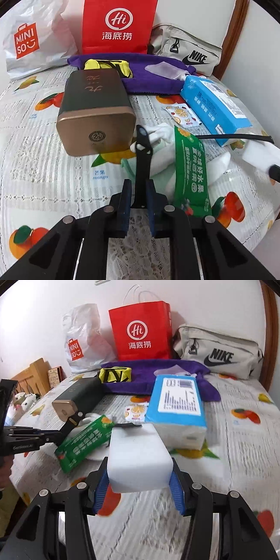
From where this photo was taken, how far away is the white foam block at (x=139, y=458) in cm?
Maybe 9.6 centimetres.

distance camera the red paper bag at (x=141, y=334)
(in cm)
44.3 centimetres.

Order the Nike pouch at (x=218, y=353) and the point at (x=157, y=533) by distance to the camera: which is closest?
The closer one is the point at (x=157, y=533).

